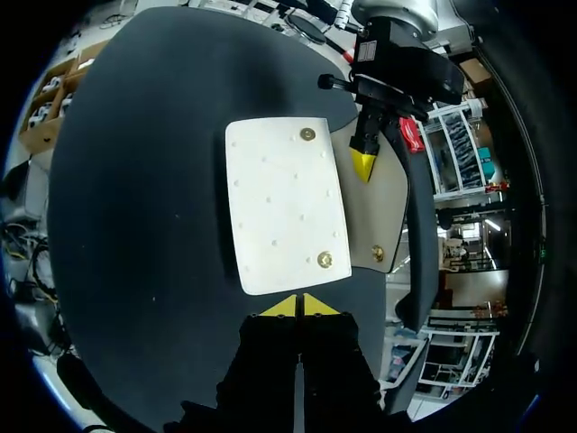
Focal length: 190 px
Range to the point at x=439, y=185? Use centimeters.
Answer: 204.3
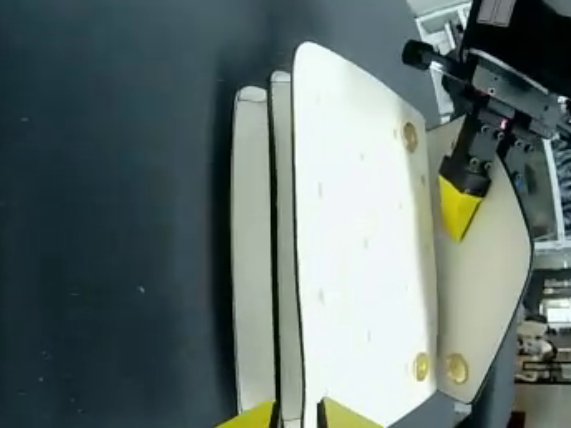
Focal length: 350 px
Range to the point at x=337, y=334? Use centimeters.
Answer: 14.7
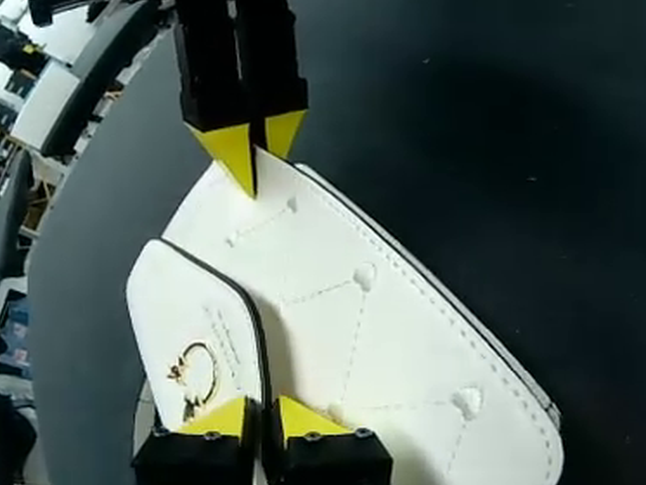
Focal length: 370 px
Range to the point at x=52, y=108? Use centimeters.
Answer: 106.9
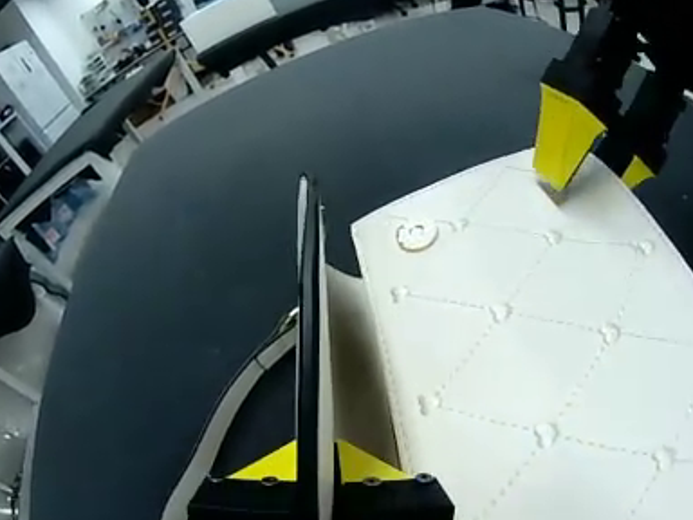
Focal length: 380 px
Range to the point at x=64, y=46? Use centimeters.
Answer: 354.3
